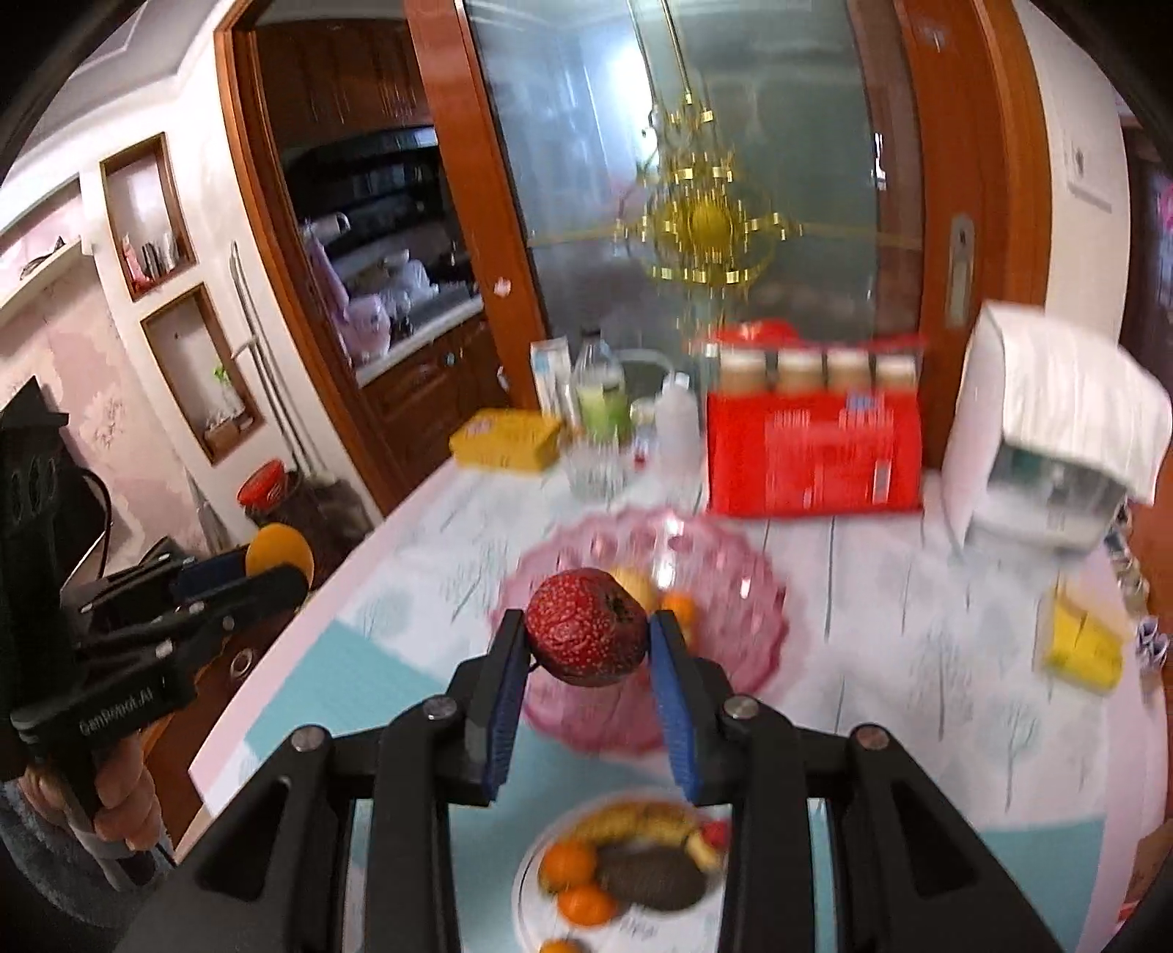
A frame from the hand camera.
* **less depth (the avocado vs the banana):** The avocado.
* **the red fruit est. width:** 3 cm.
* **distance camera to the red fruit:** 10 cm.
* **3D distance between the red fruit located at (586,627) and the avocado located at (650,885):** 26 cm.
